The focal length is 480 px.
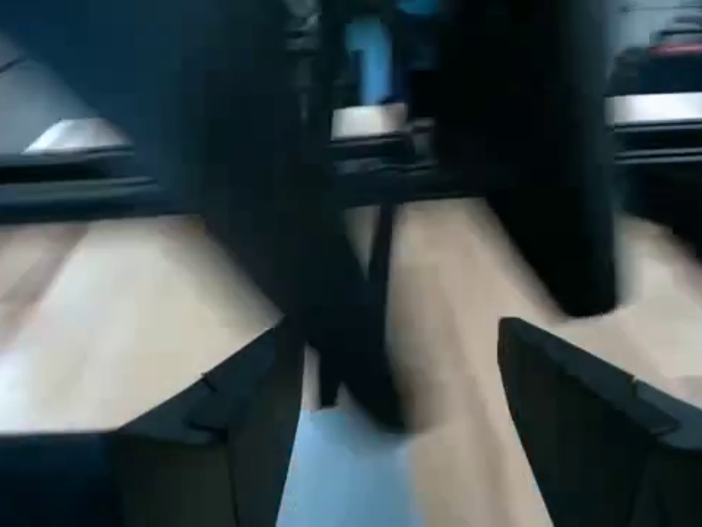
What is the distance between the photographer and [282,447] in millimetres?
86

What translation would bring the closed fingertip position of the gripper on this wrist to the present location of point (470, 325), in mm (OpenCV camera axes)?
(45, 12, 126)

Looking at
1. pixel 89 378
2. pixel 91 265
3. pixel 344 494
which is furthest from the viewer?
pixel 91 265

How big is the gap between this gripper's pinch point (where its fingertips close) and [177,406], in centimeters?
5.8

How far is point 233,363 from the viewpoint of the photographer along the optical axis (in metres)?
0.079

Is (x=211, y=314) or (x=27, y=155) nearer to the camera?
(x=211, y=314)

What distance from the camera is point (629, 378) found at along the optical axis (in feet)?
0.249

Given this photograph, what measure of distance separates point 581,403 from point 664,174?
295mm

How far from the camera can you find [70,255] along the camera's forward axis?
29.2 centimetres

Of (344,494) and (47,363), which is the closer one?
(344,494)

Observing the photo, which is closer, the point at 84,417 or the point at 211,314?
the point at 84,417

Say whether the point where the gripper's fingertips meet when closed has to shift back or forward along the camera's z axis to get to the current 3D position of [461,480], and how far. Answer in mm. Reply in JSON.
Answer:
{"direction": "forward", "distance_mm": 64}

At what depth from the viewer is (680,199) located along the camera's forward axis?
290 mm

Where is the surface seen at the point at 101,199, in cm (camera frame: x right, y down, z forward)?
(-16.5, -4.2, 31.9)

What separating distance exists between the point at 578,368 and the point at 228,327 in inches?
7.46

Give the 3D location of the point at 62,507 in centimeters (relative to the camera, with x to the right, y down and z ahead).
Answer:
(-2.2, 1.9, 3.7)

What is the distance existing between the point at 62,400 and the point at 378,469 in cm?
14.0

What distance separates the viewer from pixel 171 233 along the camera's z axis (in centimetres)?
30.6

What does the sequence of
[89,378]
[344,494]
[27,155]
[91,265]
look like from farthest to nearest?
[27,155] > [91,265] > [89,378] > [344,494]

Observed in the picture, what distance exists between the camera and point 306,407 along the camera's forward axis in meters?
0.202

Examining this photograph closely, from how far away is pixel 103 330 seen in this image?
241 mm

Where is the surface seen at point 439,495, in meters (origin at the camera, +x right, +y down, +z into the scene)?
(0.032, 0.084, 0.169)

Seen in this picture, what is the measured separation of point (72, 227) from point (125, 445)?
325mm

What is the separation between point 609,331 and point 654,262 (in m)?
0.072

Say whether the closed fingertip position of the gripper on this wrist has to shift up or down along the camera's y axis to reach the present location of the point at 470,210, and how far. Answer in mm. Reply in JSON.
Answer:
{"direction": "up", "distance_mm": 55}

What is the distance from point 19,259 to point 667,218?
401mm

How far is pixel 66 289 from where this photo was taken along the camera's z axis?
0.876ft
